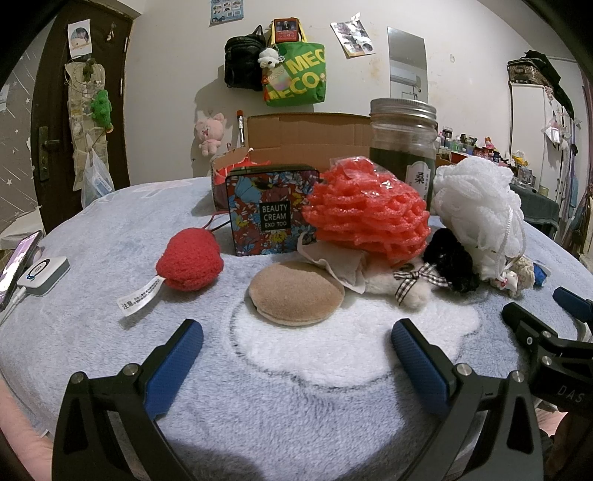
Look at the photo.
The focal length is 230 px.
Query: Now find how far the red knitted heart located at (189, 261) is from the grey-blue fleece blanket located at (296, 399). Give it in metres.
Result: 0.093 m
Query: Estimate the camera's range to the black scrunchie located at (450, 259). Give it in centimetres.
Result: 12.5 cm
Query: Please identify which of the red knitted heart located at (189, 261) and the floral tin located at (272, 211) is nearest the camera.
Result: The red knitted heart
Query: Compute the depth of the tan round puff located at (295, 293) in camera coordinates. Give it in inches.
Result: 4.7 in
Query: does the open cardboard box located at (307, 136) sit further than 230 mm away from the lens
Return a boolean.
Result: True
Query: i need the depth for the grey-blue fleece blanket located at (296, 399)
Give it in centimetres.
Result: 7.6 cm
